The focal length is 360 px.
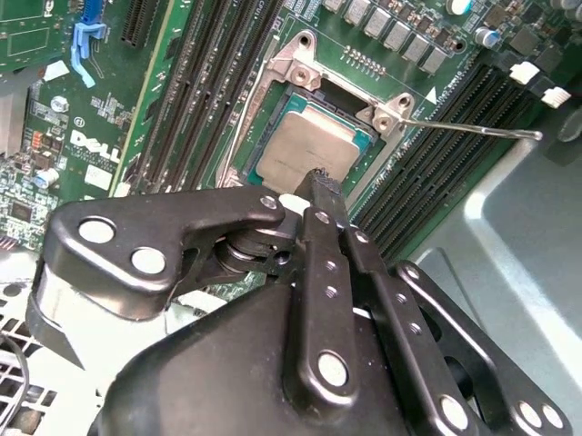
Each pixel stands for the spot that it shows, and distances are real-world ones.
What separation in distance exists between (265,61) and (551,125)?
0.142 meters

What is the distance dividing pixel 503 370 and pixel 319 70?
13.4 centimetres

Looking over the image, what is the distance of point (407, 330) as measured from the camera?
0.085 m

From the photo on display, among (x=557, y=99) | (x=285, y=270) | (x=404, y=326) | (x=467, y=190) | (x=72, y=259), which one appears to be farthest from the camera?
(x=467, y=190)

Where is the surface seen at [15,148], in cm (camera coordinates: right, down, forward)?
(-14.2, -3.4, 18.4)

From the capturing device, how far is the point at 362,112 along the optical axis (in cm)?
17.6

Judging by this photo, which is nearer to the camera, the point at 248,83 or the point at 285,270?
the point at 285,270

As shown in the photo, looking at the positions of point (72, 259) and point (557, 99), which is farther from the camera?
point (557, 99)

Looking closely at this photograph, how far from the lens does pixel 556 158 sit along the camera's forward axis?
166 millimetres

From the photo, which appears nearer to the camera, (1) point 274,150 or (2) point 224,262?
(2) point 224,262

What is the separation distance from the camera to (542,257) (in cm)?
15.3

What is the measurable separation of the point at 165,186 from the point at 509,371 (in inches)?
6.76

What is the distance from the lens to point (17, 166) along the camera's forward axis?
0.645ft

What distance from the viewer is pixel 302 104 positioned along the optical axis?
17.1 cm

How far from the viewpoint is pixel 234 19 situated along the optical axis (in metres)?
0.155

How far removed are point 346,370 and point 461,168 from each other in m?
0.160

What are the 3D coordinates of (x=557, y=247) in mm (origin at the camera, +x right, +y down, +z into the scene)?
(112, 14, 149)

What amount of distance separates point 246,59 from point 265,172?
2.15 inches

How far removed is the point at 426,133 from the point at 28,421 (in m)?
0.281

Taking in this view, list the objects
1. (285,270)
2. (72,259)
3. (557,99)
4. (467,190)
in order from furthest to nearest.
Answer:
(467,190), (557,99), (285,270), (72,259)

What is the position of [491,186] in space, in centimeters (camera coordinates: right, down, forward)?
(11.0, -1.6, 19.6)

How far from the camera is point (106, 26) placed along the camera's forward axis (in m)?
0.158

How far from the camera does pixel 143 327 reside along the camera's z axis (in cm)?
7.0
